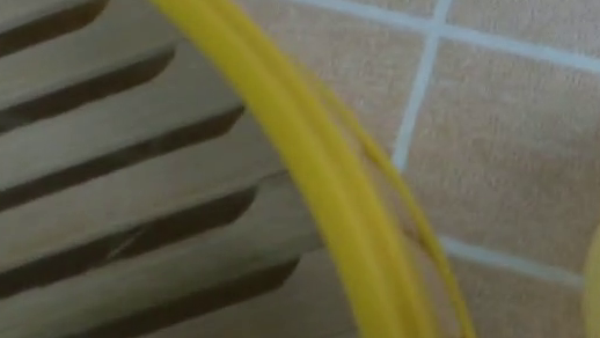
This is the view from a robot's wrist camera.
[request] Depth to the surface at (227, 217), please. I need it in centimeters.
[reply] 18.0
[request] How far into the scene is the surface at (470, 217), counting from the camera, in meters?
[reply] 0.196
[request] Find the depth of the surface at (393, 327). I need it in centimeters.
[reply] 12.8
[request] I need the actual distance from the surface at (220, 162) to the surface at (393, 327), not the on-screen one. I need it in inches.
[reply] 2.4
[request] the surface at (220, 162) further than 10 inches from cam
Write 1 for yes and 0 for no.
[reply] 0
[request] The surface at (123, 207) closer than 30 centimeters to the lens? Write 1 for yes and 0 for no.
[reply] 1
